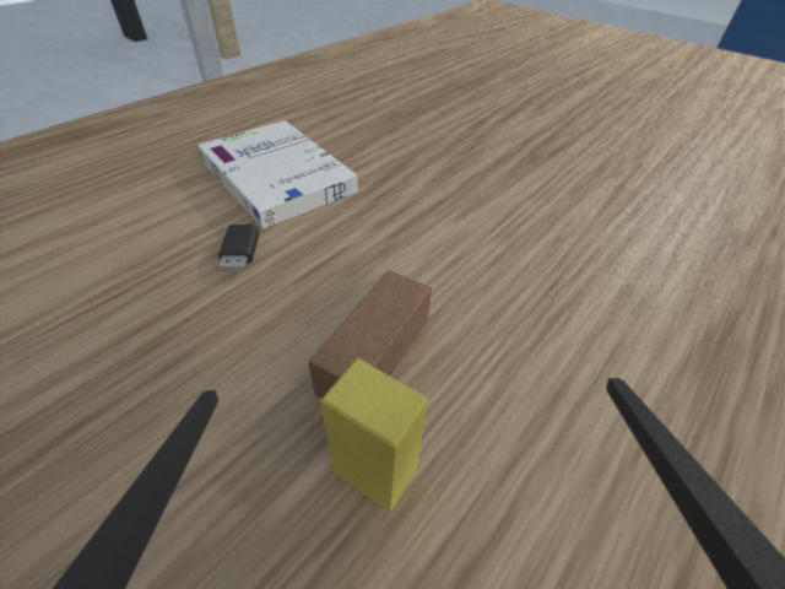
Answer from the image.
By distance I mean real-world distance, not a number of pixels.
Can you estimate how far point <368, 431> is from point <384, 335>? 6 centimeters
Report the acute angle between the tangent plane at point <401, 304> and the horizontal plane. 0°
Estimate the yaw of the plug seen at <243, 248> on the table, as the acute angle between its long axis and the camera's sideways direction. 87°
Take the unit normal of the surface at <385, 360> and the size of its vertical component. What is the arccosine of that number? 89°
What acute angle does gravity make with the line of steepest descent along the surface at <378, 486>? 0°
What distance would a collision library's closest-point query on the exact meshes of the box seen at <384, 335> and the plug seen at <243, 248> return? 8 centimeters
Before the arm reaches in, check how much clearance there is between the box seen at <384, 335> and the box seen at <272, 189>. 10 centimeters
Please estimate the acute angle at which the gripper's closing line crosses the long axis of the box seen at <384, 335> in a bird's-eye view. 60°
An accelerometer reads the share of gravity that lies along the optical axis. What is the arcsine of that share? 46°
